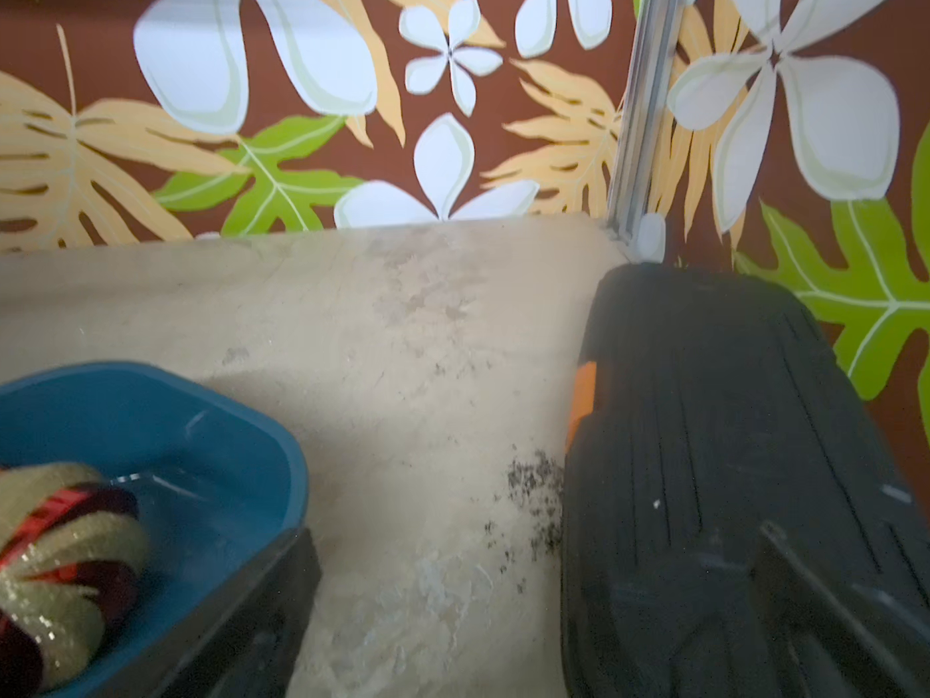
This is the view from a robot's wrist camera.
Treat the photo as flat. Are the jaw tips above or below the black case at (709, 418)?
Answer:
Below.
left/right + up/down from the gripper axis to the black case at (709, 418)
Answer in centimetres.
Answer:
8.0 cm right, 4.9 cm down.
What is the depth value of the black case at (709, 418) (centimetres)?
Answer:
20.4 cm.
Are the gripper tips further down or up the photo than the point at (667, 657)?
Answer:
Up.
